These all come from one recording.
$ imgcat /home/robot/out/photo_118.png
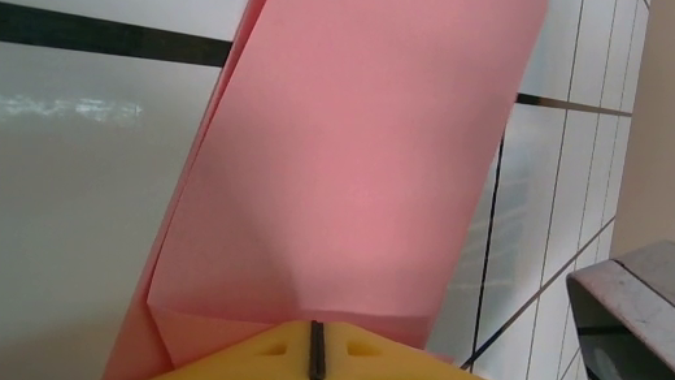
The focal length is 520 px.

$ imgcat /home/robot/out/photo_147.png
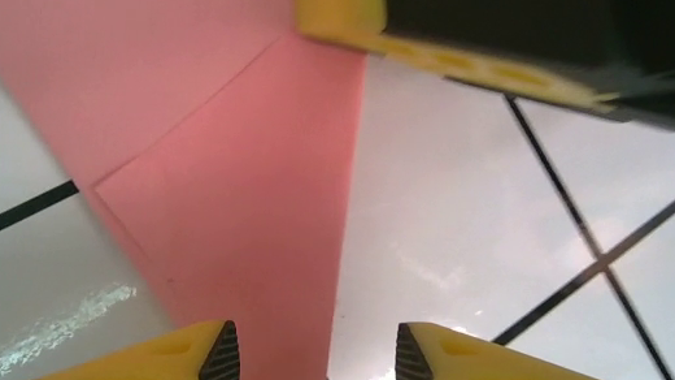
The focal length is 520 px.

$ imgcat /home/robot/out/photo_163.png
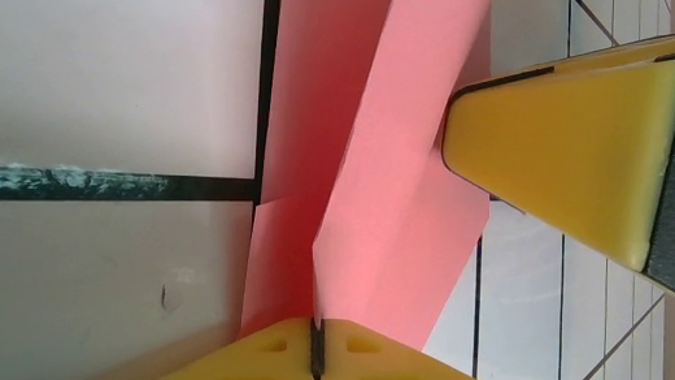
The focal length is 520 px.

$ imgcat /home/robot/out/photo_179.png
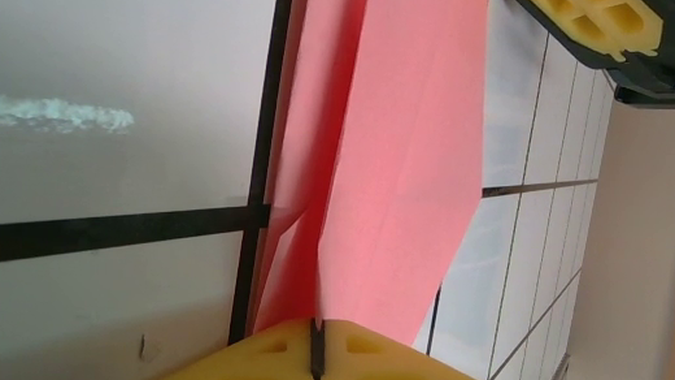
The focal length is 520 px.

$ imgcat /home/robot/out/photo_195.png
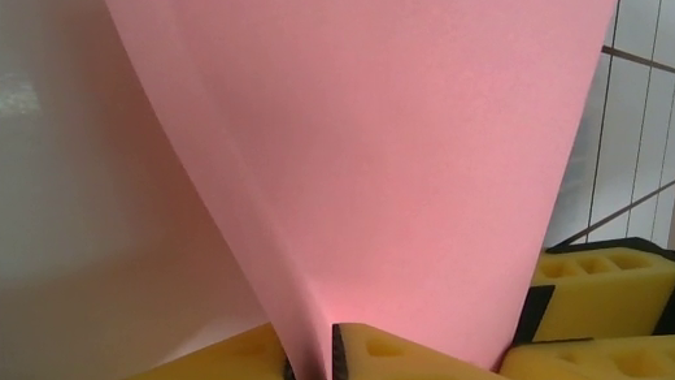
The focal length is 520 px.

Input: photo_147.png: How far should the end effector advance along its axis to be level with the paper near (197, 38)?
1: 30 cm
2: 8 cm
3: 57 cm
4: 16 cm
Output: 2
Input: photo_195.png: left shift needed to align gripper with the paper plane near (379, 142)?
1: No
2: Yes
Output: 1
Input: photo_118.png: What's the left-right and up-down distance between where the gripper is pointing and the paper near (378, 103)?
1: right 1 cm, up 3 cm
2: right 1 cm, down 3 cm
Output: 1
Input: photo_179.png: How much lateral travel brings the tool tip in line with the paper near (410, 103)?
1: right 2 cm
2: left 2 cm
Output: 1
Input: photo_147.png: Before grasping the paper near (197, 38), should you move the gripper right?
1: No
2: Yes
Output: 1
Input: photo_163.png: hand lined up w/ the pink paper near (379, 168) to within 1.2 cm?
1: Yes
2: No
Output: 2
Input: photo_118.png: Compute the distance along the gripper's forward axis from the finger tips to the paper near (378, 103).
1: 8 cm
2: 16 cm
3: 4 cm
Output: 3
